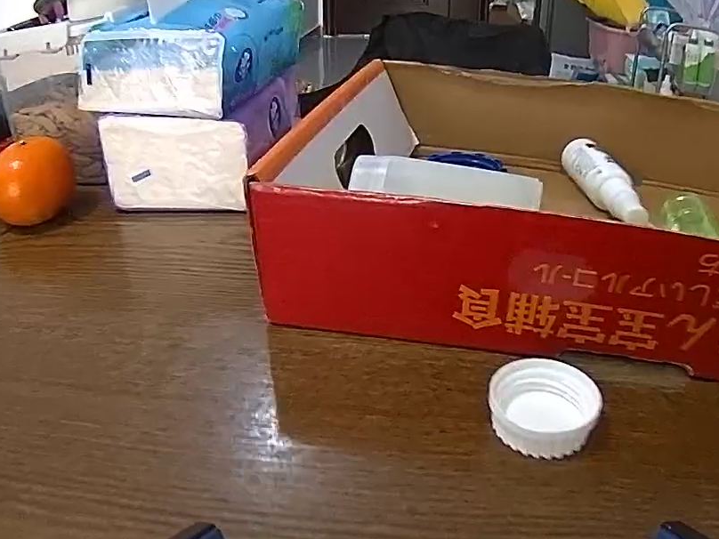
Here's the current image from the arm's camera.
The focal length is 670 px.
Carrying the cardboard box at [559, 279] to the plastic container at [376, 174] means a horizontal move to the left in the frame.
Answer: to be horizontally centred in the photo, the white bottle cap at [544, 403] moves left.
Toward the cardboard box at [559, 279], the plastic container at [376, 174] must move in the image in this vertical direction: down.
